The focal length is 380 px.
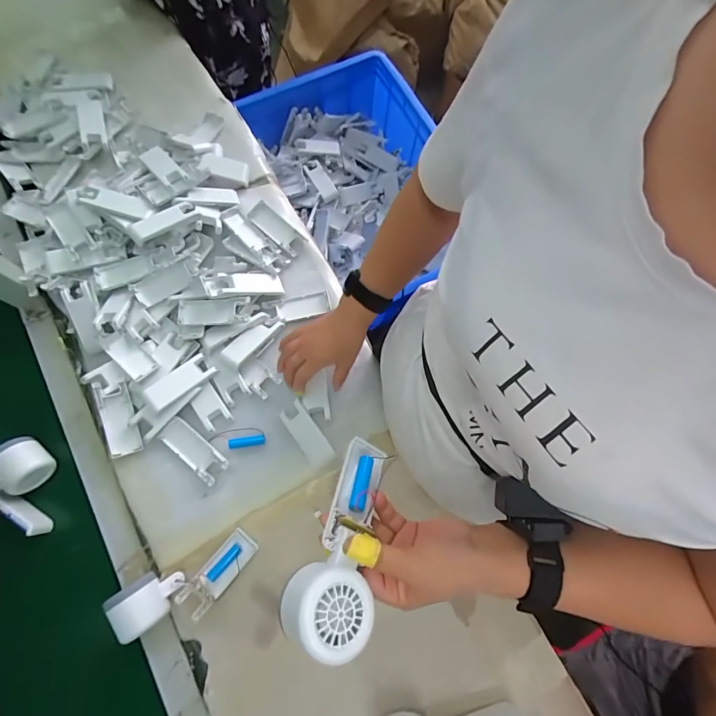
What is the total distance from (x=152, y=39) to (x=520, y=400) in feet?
2.86

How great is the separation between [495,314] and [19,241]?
0.72 m

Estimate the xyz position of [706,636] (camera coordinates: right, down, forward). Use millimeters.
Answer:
(251, 200, 277)

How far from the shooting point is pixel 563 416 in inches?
8.41

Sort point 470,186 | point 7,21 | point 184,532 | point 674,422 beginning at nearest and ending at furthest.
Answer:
point 674,422, point 470,186, point 184,532, point 7,21

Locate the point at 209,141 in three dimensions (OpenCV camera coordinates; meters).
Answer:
(-0.245, -0.357, 0.632)

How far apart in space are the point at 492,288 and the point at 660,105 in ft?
0.34

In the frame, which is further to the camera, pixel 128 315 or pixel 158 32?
pixel 158 32

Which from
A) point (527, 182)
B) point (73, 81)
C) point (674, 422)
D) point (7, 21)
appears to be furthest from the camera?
point (7, 21)

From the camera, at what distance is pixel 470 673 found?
0.50 m

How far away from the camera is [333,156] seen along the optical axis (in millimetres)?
847

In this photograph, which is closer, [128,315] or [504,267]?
[504,267]

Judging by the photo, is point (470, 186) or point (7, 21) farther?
point (7, 21)

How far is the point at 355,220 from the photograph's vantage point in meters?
0.84

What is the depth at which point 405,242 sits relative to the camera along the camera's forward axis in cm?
45.3

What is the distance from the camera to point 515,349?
0.749 ft

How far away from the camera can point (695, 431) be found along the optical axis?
0.17m

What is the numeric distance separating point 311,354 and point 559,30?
402mm

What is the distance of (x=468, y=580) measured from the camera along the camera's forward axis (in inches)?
11.47

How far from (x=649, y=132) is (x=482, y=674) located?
60.8 centimetres

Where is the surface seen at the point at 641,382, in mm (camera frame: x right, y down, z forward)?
(136, 12, 184)

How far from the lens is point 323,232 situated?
2.753 feet
